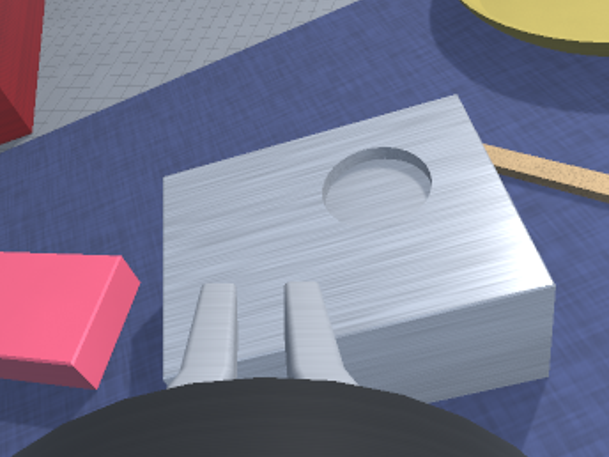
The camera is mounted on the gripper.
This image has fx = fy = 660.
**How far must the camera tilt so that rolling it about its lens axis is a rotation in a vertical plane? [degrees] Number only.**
49

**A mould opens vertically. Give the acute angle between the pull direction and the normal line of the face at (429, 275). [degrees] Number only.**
0

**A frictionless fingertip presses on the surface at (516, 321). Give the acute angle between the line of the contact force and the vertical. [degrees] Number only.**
90

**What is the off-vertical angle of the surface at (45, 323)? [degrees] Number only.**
90

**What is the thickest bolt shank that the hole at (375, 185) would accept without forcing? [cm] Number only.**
3

